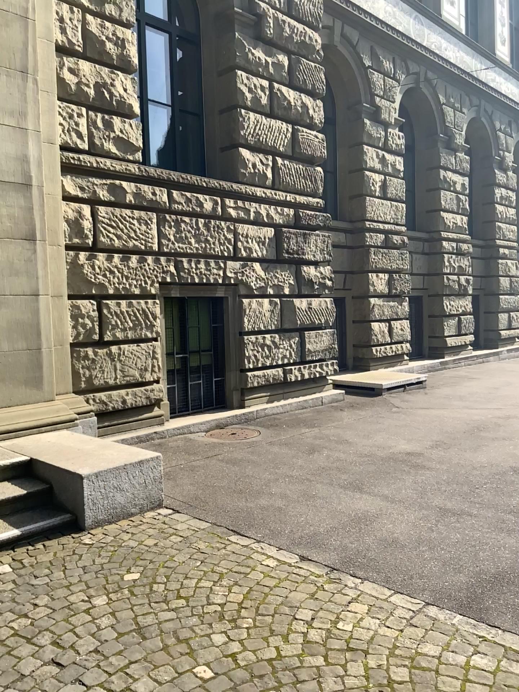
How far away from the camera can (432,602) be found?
2.95 m

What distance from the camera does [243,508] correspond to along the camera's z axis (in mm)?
4270

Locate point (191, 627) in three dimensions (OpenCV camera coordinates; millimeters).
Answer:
(-316, 1371, 2742)

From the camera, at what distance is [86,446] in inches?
183

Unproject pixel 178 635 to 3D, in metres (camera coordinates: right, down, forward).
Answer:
(-0.37, 1.38, 2.68)

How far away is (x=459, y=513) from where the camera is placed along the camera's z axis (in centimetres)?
410

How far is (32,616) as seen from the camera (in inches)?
114

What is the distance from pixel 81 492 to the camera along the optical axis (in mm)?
4023

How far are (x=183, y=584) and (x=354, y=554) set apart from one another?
3.44ft

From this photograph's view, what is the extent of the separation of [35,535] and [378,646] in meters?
2.35

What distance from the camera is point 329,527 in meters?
3.91

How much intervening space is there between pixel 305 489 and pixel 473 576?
5.31 feet

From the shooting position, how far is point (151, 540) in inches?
148

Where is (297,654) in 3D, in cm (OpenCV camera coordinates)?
(17, 138, 252)

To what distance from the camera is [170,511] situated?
4.38 m
